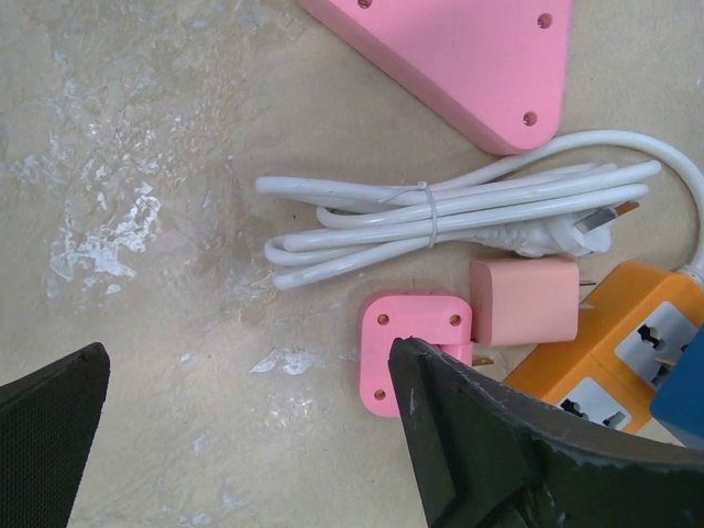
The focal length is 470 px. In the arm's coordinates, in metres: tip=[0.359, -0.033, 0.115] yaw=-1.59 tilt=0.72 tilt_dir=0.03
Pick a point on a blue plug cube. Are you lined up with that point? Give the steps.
Blue plug cube: pixel (697, 400)
Going straight down, the gripper lands at: (272, 290)
Gap right in the picture: about 0.166 m
Gap up in the picture: about -0.028 m
Picture right, in the arm's axes = (cos(yaw), sin(yaw)) = (cos(-1.59), sin(-1.59)) = (-0.019, -1.000)
Picture up, in the arm's axes = (-sin(yaw), cos(yaw)) = (1.000, -0.019)
Move = gap right * picture right + gap up * picture up = 0.166 * (-0.019, -1.000) + (-0.028) * (1.000, -0.019) = (-0.031, -0.165) m
Target = tip + move = (0.359, -0.033) + (-0.031, -0.165) = (0.328, -0.198) m
Length of the move = sqrt((-0.031)^2 + (-0.165)^2) = 0.168 m
Lined up (within 0.02 m)? 0.168 >= 0.02, so no
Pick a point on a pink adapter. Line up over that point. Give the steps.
Pink adapter: pixel (474, 52)
Going straight down, the gripper lands at: (272, 290)
Gap right in the picture: about 0.087 m
Gap up in the picture: about 0.110 m
Picture right, in the arm's axes = (cos(yaw), sin(yaw)) = (cos(-1.59), sin(-1.59)) = (-0.019, -1.000)
Picture up, in the arm's axes = (-sin(yaw), cos(yaw)) = (1.000, -0.019)
Move = gap right * picture right + gap up * picture up = 0.087 * (-0.019, -1.000) + 0.110 * (1.000, -0.019) = (0.108, -0.089) m
Target = tip + move = (0.359, -0.033) + (0.108, -0.089) = (0.467, -0.122) m
Length of the move = sqrt(0.108^2 + (-0.089)^2) = 0.140 m
Already lined up (within 0.02 m)? 0.140 >= 0.02, so no
